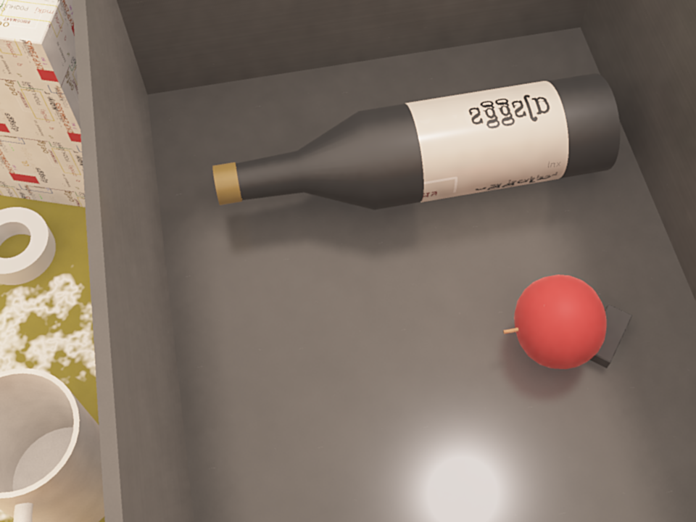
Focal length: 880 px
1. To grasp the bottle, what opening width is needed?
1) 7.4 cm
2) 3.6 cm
1)
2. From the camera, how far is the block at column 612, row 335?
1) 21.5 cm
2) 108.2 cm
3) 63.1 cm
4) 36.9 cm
3)
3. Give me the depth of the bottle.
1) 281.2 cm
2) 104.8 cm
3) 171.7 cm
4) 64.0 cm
4)
